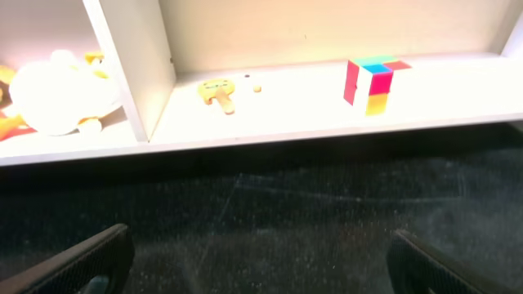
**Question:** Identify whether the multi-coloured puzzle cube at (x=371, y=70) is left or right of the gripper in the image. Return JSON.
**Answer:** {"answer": "right"}

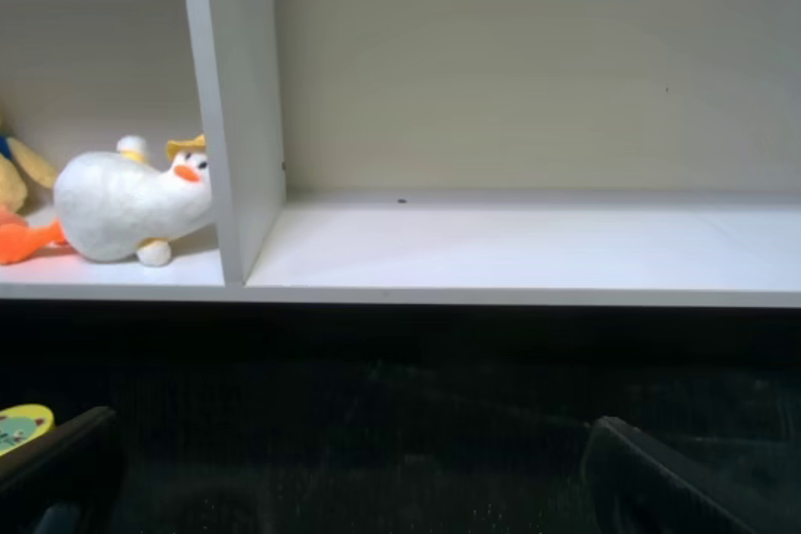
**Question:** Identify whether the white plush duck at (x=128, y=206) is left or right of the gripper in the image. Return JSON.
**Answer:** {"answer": "left"}

